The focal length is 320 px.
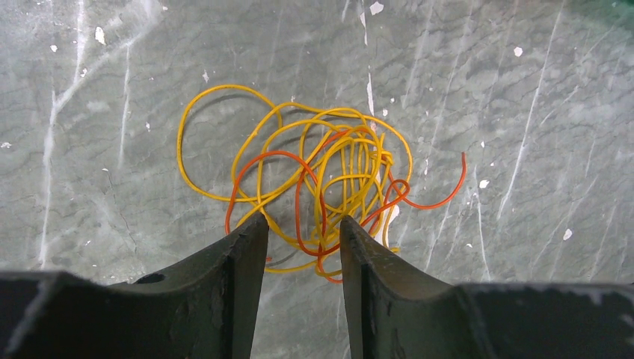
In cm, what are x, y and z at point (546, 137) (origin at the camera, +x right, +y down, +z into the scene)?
(17.7, -3.3, 24.4)

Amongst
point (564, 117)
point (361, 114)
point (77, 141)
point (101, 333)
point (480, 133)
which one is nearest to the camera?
point (101, 333)

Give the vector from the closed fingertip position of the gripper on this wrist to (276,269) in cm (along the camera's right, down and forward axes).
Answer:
(-1.8, 3.6, 4.6)

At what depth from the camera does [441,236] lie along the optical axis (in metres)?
0.229

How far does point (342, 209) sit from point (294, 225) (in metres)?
0.031

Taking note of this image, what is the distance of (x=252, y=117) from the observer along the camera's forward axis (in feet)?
0.577

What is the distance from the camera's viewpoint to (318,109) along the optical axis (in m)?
0.186

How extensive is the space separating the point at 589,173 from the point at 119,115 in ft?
1.123

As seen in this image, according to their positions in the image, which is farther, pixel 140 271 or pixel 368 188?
pixel 368 188

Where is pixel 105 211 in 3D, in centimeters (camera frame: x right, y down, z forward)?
(-10.7, 1.5, 16.2)

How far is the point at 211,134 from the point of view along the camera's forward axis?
6.73 inches

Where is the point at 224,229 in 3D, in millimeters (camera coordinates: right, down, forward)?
(-52, 27, 182)

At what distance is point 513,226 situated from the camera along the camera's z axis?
249 millimetres

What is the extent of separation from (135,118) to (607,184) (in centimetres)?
36.1

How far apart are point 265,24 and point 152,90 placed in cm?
6.7

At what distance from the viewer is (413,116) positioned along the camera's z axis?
0.206 meters

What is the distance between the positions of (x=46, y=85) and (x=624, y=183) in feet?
1.377

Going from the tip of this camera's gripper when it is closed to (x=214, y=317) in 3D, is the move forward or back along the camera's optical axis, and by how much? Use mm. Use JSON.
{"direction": "back", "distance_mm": 80}

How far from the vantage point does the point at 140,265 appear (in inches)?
6.73

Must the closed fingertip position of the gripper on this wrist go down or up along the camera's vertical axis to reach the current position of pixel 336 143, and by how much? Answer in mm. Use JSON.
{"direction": "up", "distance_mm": 40}

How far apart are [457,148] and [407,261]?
0.085 meters

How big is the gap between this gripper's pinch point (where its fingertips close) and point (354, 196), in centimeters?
6.0

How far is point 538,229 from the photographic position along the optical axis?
0.258m

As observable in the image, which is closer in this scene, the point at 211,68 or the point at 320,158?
the point at 211,68

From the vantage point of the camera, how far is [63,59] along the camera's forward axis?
0.479 ft

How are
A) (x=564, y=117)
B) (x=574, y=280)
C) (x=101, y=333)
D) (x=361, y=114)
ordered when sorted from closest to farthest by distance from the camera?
(x=101, y=333)
(x=361, y=114)
(x=564, y=117)
(x=574, y=280)

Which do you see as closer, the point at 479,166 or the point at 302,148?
the point at 302,148
